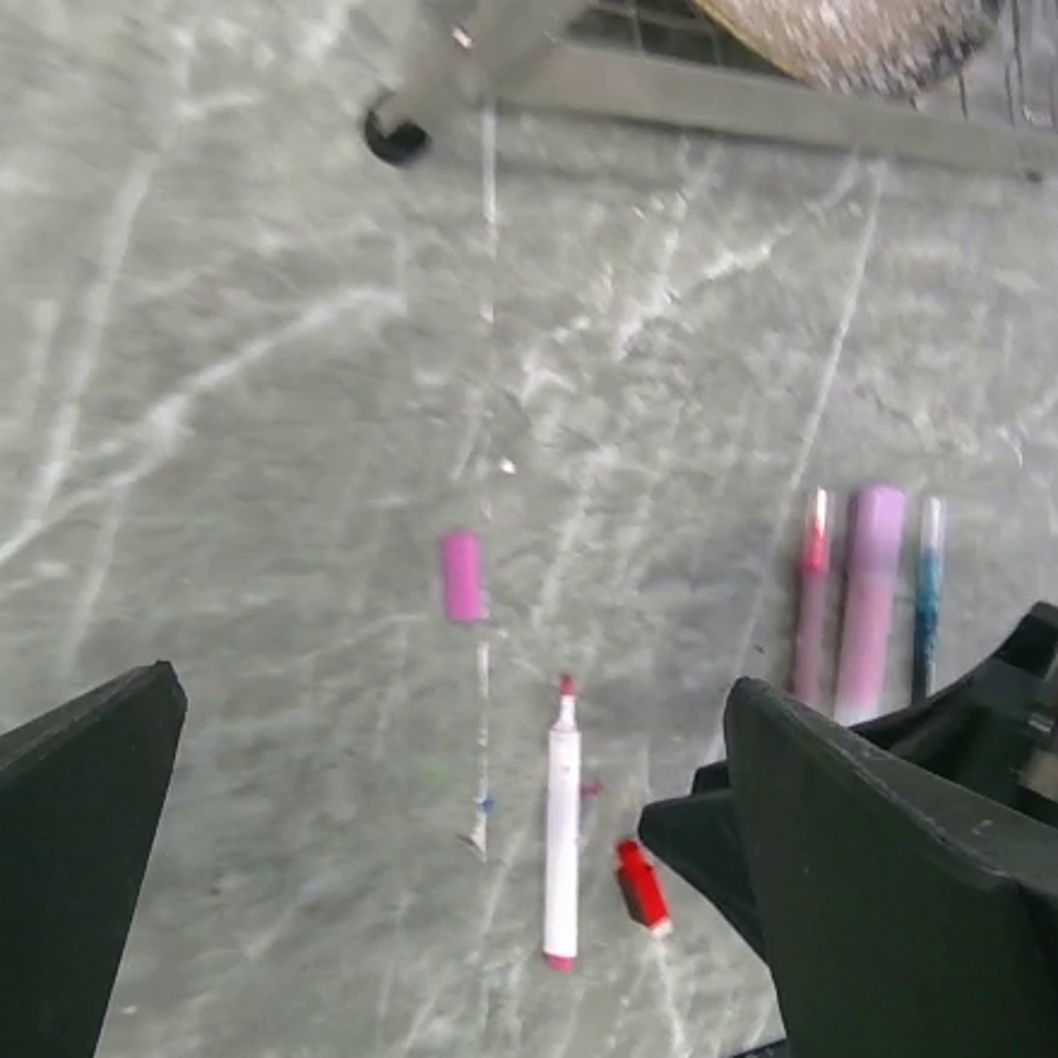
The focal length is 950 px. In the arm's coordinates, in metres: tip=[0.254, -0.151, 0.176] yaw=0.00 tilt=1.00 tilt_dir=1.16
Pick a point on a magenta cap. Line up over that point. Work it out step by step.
Magenta cap: pixel (458, 547)
Going straight down, the gripper lands at: (183, 636)
Error right in the picture ~ 0.093 m
Error up in the picture ~ 0.031 m
Picture right, in the arm's axes = (cos(yaw), sin(yaw)) = (cos(0.00), sin(0.00)) = (1.000, 0.000)
Picture up, in the arm's axes = (-sin(yaw), cos(yaw)) = (0.000, 1.000)
Move = error right * picture right + error up * picture up = 0.093 * (1.000, 0.000) + 0.031 * (0.000, 1.000) = (0.093, 0.031) m
Target = tip + move = (0.254, -0.151) + (0.093, 0.031) = (0.347, -0.120) m
Distance to move = sqrt(0.093**2 + 0.031**2) = 0.098 m
Lined up already (within 0.02 m)? 0.098 >= 0.02, so no
